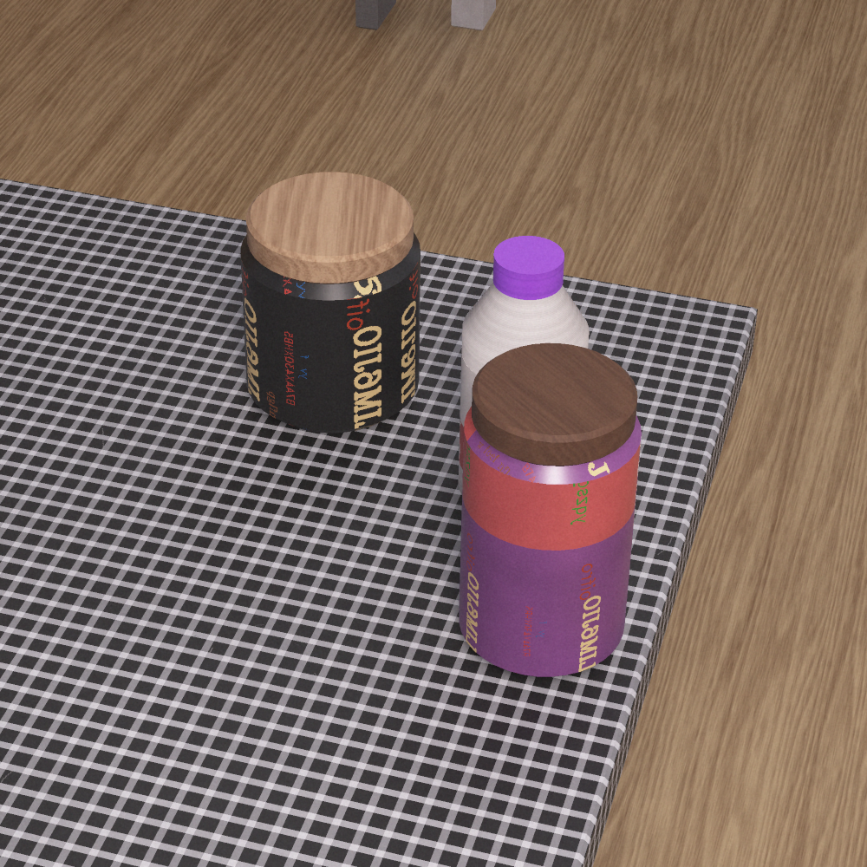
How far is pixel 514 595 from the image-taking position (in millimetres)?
883

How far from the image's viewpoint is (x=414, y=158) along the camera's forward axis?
111.49 inches

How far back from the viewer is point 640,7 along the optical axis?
317.5 cm

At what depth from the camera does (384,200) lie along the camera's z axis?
102.0cm

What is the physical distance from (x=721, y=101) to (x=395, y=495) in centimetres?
204.7

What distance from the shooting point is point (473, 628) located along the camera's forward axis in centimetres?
91.1

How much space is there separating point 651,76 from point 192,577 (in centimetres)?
216.0

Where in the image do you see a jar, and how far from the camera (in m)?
(331,302), 0.991 m

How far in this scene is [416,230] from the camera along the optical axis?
269.6cm

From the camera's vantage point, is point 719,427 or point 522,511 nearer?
point 522,511

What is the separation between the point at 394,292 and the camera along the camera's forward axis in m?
1.003

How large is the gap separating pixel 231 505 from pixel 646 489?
0.621 ft

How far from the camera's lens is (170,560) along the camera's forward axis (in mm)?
970

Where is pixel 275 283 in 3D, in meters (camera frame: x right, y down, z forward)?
(-0.071, -0.067, 0.997)

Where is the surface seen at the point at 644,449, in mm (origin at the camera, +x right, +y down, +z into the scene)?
(99, 8, 1037)

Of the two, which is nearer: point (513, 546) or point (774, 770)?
point (513, 546)

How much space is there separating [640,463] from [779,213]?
69.44 inches

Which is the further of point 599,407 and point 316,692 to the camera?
point 316,692
